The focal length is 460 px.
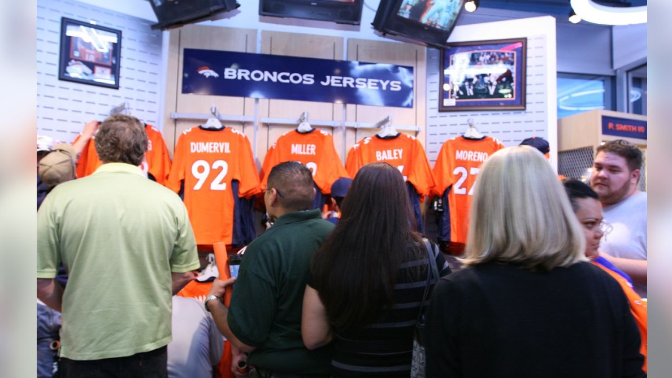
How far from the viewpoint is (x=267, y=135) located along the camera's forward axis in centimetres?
511

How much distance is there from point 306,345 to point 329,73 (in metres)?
3.96

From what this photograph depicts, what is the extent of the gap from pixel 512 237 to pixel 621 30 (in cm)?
813

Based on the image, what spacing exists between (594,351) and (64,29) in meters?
5.07

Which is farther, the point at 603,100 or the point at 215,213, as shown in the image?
the point at 603,100

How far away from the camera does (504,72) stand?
5.34m

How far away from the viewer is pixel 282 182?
6.73 ft

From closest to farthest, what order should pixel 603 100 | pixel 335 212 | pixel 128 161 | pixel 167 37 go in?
pixel 128 161, pixel 335 212, pixel 167 37, pixel 603 100

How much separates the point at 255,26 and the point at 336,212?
243cm

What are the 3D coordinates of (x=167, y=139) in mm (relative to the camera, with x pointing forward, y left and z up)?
(4893, 1771, 516)

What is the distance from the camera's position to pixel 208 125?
458cm

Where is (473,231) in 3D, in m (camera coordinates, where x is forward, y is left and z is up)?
(1.29, -0.38, -0.12)

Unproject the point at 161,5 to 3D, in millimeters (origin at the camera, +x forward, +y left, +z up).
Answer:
(4752, 1774, 1873)

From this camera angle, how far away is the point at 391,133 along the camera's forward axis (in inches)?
193

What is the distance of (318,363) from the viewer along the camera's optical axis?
1.83m

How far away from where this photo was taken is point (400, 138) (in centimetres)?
492

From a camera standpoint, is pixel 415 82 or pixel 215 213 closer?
pixel 215 213

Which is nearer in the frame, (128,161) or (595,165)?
(128,161)

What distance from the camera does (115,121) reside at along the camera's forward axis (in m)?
2.13

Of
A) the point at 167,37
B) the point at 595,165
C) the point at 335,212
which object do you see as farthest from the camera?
the point at 167,37

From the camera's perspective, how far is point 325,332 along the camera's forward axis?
1759 mm

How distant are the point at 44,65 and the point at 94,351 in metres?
3.62

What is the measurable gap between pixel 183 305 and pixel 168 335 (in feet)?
3.51
